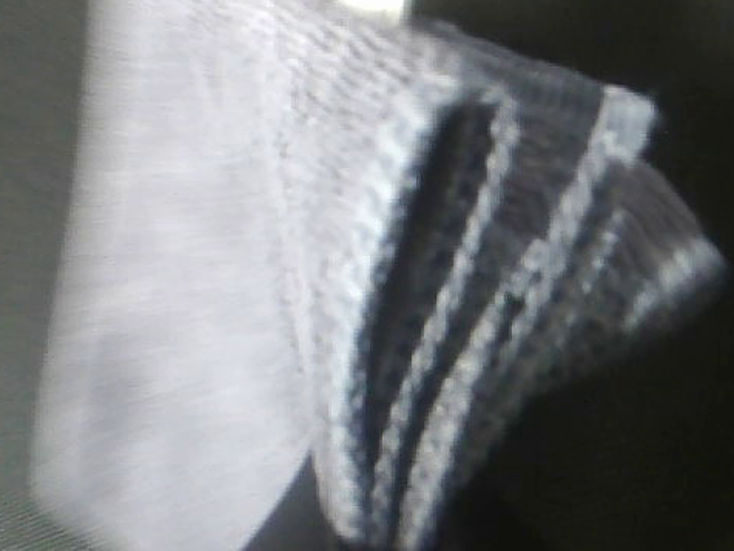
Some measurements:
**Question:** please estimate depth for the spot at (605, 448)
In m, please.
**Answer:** 0.159

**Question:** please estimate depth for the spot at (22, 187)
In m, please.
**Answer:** 0.271

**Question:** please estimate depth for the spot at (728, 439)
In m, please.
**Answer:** 0.147

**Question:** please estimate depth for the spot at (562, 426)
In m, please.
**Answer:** 0.164

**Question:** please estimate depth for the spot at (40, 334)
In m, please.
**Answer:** 0.269

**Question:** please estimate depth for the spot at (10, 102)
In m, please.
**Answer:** 0.272

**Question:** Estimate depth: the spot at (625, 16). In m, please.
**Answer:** 0.151

